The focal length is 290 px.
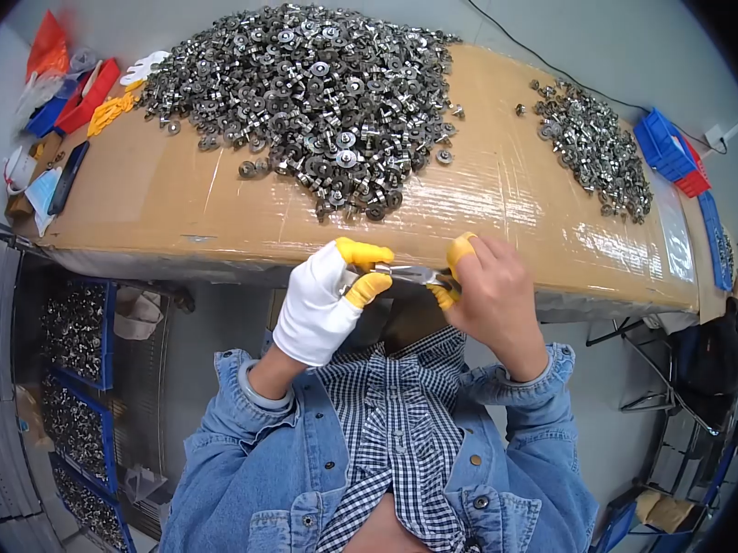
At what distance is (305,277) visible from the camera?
23.4 centimetres

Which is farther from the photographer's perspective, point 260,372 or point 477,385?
point 477,385

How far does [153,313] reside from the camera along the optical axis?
0.755 metres

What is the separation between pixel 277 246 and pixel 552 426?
41.1 cm

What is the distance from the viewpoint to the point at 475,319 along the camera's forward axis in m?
0.237

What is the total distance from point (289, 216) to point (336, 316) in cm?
14.1

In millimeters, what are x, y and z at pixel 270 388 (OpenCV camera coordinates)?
(-104, 121, 276)

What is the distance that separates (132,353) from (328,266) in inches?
40.50

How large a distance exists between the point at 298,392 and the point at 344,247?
0.218 m

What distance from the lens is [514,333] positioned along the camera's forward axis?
0.232 meters

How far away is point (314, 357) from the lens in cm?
25.0

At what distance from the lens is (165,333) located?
31.06 inches

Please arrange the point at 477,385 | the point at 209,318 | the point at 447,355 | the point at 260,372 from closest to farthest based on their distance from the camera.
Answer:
the point at 260,372
the point at 477,385
the point at 447,355
the point at 209,318

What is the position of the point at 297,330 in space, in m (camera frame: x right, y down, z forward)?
(-0.062, 0.047, 0.240)

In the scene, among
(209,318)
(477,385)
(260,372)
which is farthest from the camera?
(209,318)

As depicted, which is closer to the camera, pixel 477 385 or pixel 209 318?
pixel 477 385

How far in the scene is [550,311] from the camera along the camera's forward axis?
0.380 meters

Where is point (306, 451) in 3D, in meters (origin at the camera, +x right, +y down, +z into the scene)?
(-0.059, 0.173, 0.237)

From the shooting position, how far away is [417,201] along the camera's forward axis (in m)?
0.327

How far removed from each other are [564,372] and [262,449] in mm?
346

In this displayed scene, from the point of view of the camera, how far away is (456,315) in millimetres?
251

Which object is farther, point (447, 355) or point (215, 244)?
point (447, 355)

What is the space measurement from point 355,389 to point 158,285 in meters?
0.881
